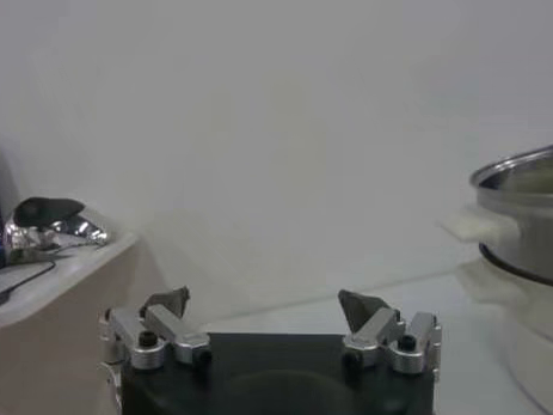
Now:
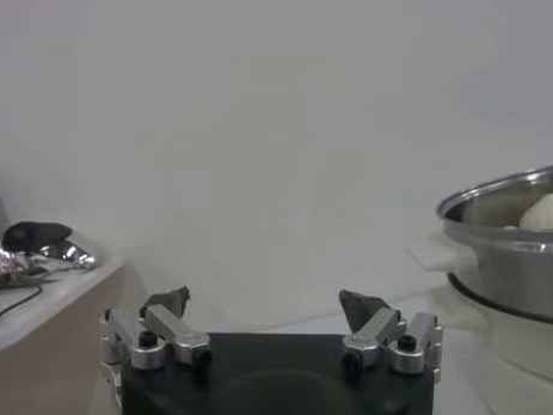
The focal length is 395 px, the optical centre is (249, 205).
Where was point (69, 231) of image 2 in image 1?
[81, 207]
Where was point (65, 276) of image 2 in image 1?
[77, 252]
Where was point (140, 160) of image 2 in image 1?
[152, 134]
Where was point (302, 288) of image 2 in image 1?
[319, 266]
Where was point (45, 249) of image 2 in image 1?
[57, 224]
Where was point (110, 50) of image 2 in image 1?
[121, 19]
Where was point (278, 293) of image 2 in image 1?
[294, 271]
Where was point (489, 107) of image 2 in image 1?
[518, 77]
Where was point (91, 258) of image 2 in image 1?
[104, 234]
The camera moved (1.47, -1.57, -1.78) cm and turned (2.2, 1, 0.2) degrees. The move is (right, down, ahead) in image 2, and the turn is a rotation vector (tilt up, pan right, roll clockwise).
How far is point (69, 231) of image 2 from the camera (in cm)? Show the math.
Match in image 1: (81, 207)
Lens distortion: small
Without the rotation = (81, 207) rotated by (-2.2, -1, -0.2) degrees = (73, 223)
Shift in y = 223 - 231 = -8 px, too small to triangulate
Depth by eye ~ 66.9 cm
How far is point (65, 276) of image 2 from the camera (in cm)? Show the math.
Match in image 1: (77, 252)
Lens distortion: small
Without the rotation = (77, 252) rotated by (-2.2, -1, -0.2) degrees = (68, 269)
Shift in y = 269 - 276 = -7 px, too small to triangulate
Depth by eye ~ 62.5 cm
